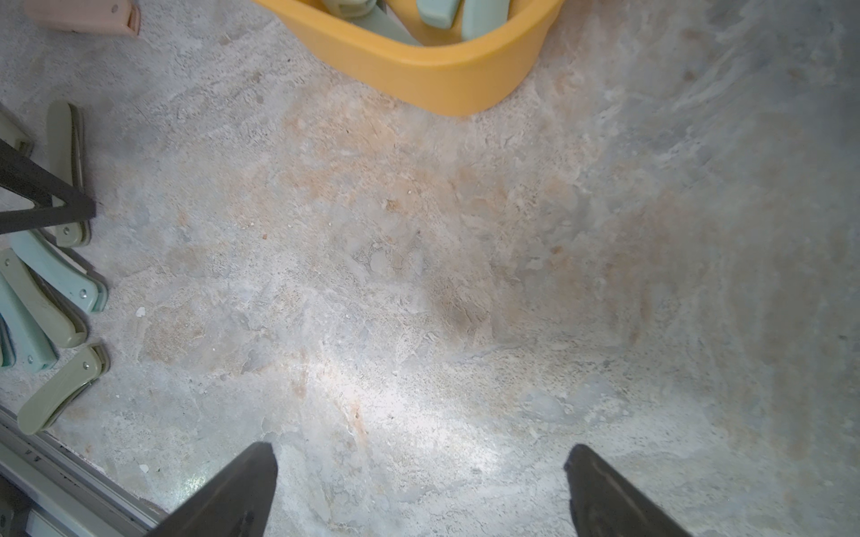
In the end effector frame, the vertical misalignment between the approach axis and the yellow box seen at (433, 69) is 103 millimetres up.
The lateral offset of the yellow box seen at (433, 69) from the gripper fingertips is 4 millimetres right.
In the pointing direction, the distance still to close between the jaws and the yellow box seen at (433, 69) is 65 millimetres.
